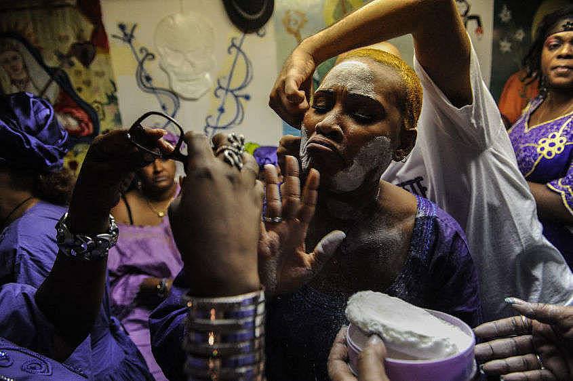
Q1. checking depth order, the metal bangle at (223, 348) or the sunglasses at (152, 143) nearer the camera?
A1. metal bangle

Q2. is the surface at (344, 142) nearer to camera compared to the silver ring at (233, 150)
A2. no

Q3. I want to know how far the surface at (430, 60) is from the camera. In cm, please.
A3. 83.7

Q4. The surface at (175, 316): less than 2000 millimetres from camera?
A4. yes

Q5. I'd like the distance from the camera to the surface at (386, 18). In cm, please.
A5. 79.9

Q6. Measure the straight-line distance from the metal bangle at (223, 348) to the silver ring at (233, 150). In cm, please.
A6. 18.4

